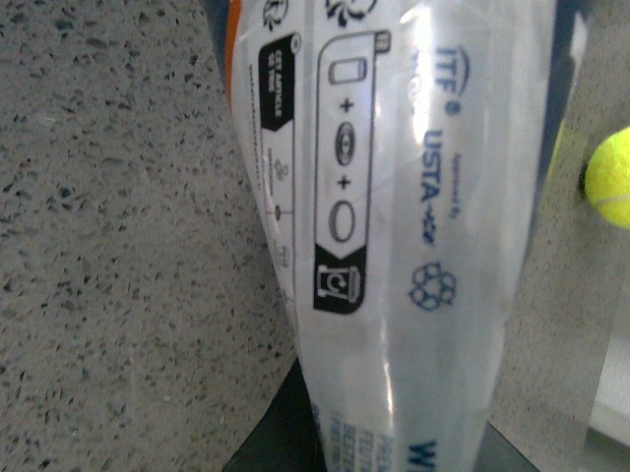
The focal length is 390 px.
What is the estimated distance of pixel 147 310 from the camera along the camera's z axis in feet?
0.393

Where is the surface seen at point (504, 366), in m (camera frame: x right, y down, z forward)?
(0.118, 0.078, 0.242)

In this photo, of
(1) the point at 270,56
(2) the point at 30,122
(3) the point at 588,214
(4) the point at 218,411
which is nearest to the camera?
(1) the point at 270,56

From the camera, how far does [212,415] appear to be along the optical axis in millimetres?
136

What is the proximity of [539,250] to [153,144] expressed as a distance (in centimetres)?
23.3

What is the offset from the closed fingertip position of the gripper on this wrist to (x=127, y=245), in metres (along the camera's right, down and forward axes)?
(-0.063, -0.021, 0.014)

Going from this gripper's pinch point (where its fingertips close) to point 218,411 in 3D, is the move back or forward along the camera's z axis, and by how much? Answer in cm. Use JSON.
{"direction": "forward", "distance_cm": 3.7}

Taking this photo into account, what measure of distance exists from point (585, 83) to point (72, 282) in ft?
0.975

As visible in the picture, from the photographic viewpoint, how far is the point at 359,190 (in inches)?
2.12

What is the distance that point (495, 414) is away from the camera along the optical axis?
9.62 inches

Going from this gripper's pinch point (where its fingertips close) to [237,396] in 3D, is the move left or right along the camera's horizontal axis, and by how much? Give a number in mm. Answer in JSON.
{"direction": "left", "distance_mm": 36}

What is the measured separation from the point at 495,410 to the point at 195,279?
21.3 centimetres

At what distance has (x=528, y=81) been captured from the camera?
0.172 feet

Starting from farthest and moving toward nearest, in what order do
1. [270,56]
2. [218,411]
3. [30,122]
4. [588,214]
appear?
[588,214], [218,411], [30,122], [270,56]

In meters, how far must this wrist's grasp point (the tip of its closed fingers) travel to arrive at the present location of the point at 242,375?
0.059

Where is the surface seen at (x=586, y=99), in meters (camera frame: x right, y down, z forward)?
(0.174, -0.091, 0.250)

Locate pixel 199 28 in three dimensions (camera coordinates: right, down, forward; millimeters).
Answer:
(-34, -63, 115)

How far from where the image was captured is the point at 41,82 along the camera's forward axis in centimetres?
9.8

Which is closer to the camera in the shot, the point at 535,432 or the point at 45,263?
the point at 45,263

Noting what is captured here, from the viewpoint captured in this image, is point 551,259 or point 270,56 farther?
point 551,259

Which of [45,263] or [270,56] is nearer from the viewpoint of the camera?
[270,56]

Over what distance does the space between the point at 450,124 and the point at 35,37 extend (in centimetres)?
10.4

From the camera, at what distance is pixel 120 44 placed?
0.105 meters

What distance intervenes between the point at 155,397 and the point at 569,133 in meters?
0.270

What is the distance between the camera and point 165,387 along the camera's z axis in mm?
126

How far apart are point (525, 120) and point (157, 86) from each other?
0.323ft

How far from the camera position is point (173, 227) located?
0.396ft
